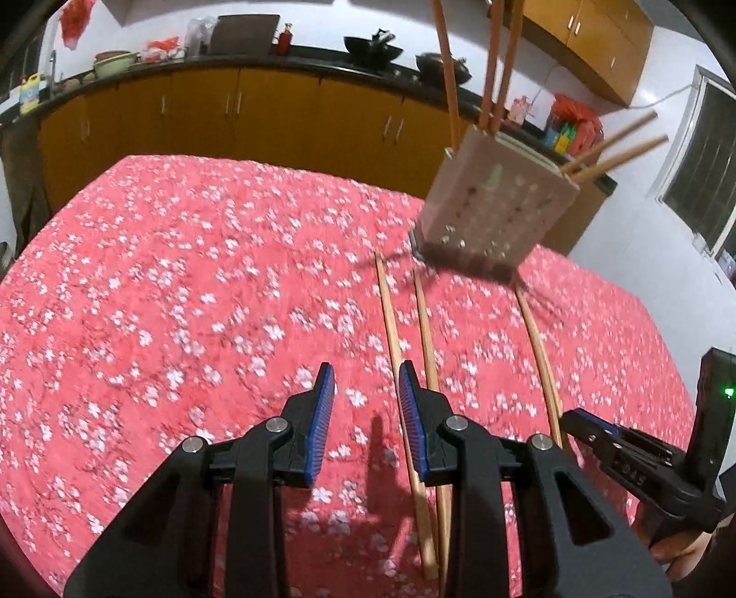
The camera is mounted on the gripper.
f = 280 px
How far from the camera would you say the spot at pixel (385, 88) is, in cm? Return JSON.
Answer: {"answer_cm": 100.9}
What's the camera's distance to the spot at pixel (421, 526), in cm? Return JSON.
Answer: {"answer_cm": 11.9}
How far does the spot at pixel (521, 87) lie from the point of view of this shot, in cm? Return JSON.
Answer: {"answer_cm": 134.6}
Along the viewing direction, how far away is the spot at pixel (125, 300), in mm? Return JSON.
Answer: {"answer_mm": 155}
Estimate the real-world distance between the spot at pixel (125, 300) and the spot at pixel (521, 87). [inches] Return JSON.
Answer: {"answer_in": 89.8}
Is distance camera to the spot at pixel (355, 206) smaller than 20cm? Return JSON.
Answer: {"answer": false}
